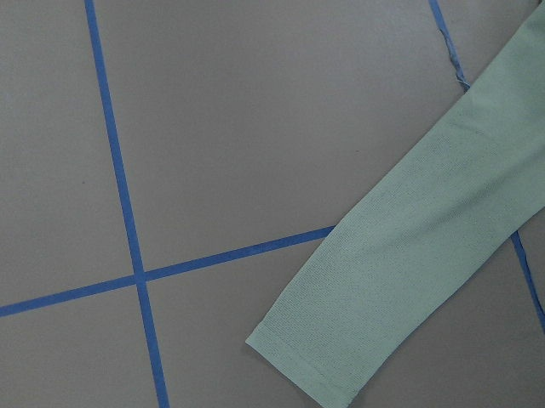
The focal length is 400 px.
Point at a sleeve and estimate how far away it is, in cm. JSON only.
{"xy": [410, 244], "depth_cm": 42.5}
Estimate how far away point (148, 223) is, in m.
0.419
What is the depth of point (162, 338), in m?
0.400
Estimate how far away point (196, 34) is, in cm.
45.8
